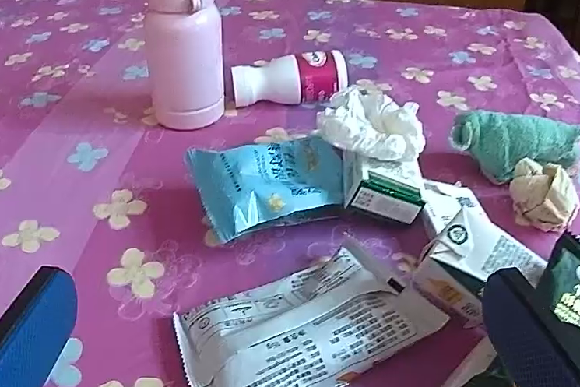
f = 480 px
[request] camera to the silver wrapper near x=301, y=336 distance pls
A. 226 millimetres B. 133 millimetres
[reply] A
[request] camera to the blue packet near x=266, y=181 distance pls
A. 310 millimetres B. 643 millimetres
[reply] A
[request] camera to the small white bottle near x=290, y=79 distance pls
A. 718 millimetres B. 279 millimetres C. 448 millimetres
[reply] C
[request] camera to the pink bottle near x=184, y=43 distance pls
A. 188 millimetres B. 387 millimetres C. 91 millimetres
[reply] B
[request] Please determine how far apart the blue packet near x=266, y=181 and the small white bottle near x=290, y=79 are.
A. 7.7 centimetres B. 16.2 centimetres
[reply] B
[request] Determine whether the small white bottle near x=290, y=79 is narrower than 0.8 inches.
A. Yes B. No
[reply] B
